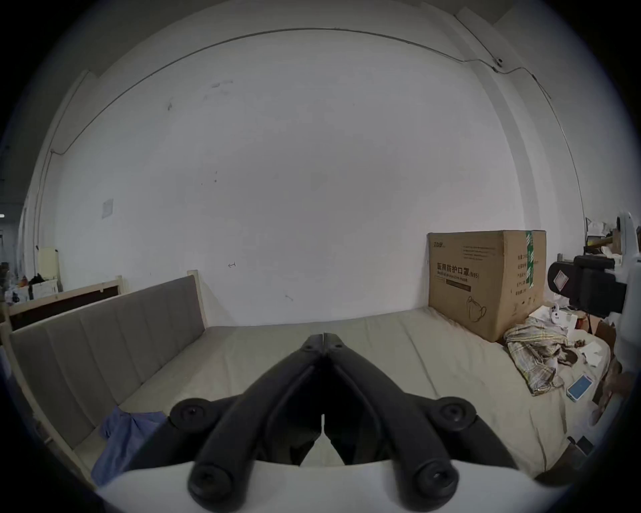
shallower of the point at [400, 176] and the point at [201, 369] = point at [201, 369]
the point at [416, 114] observed depth (centimetres) = 105.3
the point at [271, 235] camera depth (centimetres) = 107.2
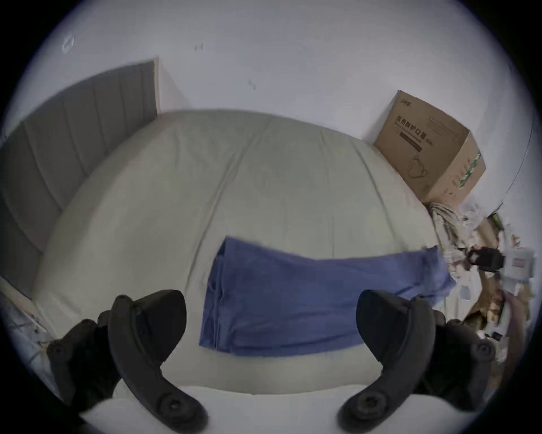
shallower of the point at [381, 107] and the point at [134, 205] = point at [134, 205]
the point at [153, 229] observed depth (centimetres) = 26.8
the point at [381, 238] camera depth (centimetres) = 36.5
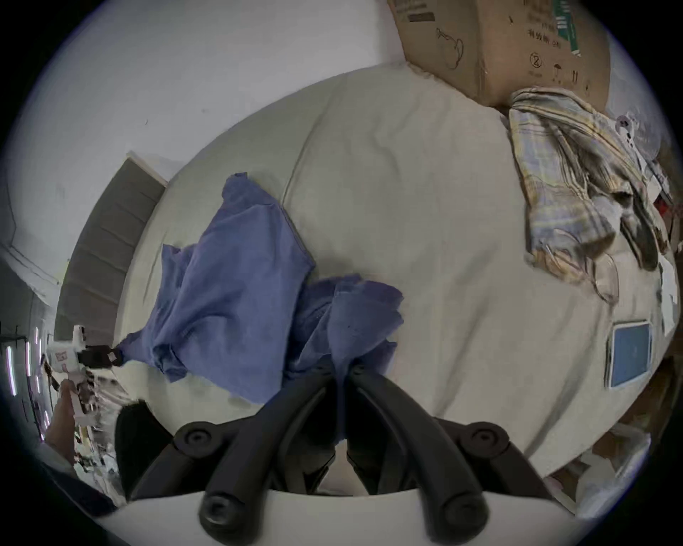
shallower of the point at [304, 101] and the point at [482, 142] = point at [482, 142]
the point at [311, 200] observed depth (centimetres) = 27.1
the point at [403, 166] camera depth (centimetres) = 24.1
